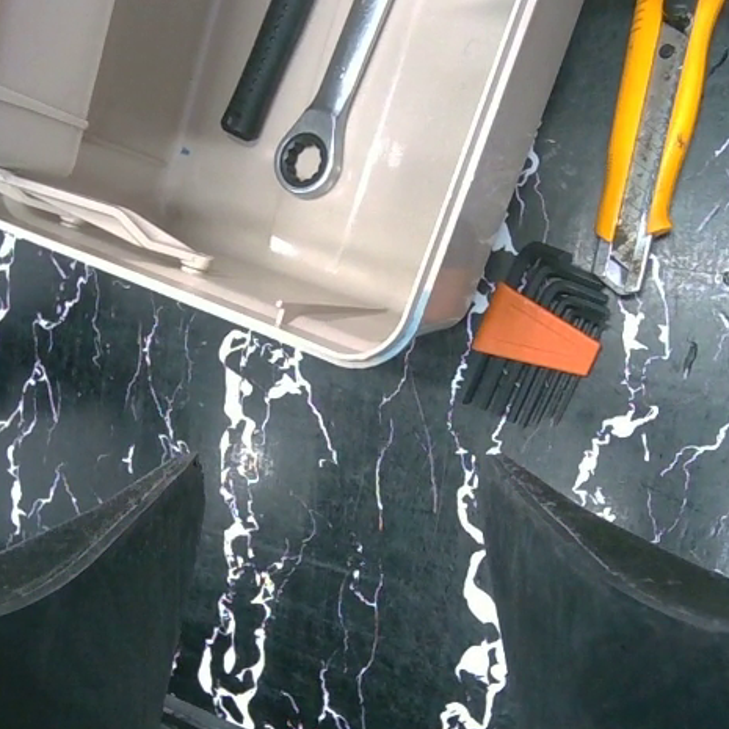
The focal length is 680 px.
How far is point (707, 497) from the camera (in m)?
0.272
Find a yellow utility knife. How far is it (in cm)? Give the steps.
Position in the image: (667, 58)
Endpoints: (612, 132), (687, 149)
Apparent span = sqrt((687 - 612)^2 + (149 - 132)^2) = 77 px
Physical span ≈ 2.9 cm
Distance = focal length * physical span / apparent span = 680 * 2.9 / 77 = 25.6 cm
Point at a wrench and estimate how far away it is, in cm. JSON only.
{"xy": [315, 134], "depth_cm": 32.5}
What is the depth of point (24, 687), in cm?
6.7
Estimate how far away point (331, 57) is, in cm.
32.4
